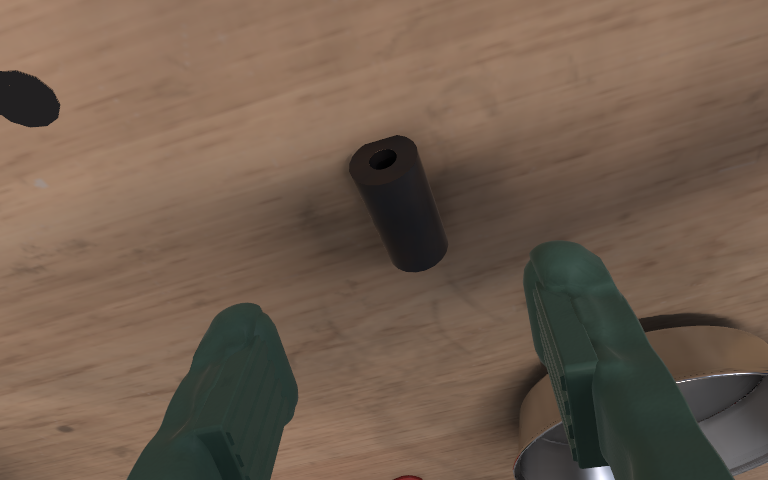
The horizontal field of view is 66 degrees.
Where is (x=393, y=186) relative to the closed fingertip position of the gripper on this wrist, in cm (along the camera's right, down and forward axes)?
(-0.2, -3.7, 4.0)

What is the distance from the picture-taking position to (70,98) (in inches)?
6.53

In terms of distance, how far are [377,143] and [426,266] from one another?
4.6 cm

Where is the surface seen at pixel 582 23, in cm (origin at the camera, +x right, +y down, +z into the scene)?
(5.5, -6.0, 16.2)

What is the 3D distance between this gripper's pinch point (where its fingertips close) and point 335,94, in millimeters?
77

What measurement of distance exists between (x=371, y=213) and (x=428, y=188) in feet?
0.065

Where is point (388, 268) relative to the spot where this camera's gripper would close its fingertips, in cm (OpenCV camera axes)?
(-0.3, -1.0, 10.0)

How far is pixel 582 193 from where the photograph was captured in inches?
8.34

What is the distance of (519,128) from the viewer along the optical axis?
0.187 m

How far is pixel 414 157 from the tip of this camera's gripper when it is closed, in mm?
62

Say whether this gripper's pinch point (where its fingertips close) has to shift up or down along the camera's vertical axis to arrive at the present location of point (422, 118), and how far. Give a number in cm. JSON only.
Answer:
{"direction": "up", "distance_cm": 5.9}

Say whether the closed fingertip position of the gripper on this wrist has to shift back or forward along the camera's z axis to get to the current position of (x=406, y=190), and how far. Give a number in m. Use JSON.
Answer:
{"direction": "forward", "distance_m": 0.043}

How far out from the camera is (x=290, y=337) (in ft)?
0.869

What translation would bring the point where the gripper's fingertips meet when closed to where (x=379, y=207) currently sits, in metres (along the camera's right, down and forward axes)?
(-0.006, -0.031, 0.047)

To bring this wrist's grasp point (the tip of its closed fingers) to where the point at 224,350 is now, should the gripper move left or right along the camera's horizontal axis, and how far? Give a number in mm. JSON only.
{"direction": "left", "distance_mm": 38}

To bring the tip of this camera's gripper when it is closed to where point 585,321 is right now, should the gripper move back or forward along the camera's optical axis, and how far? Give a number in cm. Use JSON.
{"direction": "back", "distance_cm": 3.2}

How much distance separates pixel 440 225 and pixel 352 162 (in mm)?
38

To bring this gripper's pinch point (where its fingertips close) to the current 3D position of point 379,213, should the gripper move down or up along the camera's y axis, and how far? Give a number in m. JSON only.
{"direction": "up", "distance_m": 0.030}

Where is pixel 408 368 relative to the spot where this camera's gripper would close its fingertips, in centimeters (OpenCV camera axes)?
(0.8, 4.3, 16.0)

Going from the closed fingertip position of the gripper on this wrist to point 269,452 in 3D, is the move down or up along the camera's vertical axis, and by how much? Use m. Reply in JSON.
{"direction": "down", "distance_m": 0.021}
